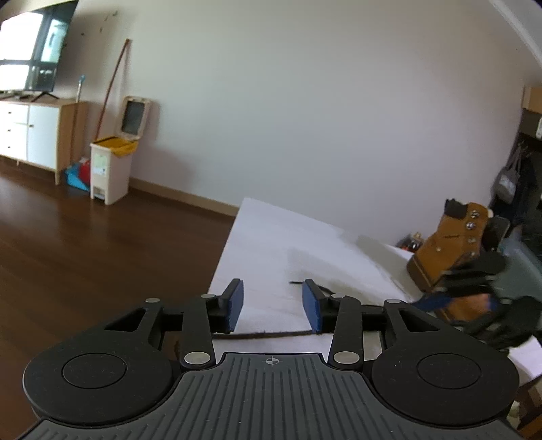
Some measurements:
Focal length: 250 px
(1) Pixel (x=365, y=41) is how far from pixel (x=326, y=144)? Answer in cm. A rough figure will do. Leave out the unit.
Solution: 75
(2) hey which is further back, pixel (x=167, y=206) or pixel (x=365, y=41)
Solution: pixel (x=167, y=206)
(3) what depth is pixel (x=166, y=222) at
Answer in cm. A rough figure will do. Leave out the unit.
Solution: 152
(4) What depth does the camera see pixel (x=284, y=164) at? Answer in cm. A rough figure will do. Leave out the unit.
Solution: 161
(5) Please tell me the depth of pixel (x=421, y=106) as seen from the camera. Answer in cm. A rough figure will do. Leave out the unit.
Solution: 138
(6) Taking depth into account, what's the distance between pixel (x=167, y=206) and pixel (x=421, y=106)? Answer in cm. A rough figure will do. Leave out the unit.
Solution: 189
